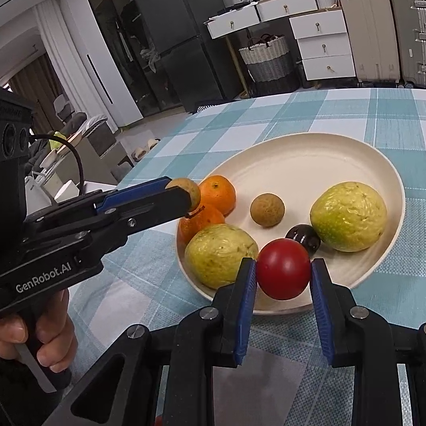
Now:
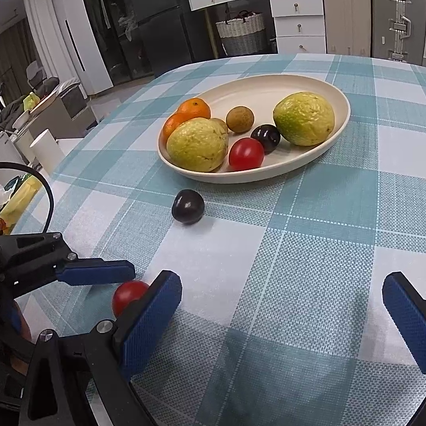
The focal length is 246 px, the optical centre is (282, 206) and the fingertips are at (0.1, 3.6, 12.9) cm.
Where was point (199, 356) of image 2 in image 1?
out of view
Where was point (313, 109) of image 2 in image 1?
[361, 215]
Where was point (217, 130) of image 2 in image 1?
[242, 246]
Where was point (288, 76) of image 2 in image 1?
[321, 135]
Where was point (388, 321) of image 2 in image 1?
out of view
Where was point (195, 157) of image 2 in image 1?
[219, 281]
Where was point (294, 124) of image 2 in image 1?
[337, 236]
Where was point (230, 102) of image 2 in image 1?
[256, 174]
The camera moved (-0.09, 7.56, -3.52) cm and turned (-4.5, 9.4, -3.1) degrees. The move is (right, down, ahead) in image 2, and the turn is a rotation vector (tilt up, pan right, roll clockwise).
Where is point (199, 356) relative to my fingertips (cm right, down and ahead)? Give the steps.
Same point in image 1: out of view, so can't triangulate
Depth ≈ 12.0 cm
Right of the camera ≈ -4.9 cm
Down from the camera ≈ 8.9 cm
Offset = (right, down, depth) - fingertips = (-4.9, 8.9, 12.0) - (0.1, 3.6, 12.9) = (-5.0, 5.3, -0.9) cm
Would closing now pinch that exact spot? no
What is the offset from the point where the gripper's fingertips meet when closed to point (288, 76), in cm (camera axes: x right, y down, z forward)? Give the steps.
Same point in image 1: (321, 135)
Lens distortion: too large to triangulate
Depth ≈ 29.4 cm
Right of the camera ≈ 0.7 cm
Down from the camera ≈ -17.4 cm
Offset = (right, down, depth) - fingertips = (0.7, -17.4, 29.4) - (0.1, 3.6, 12.9) = (0.6, -21.0, 16.5) cm
Would closing now pinch that exact spot? no
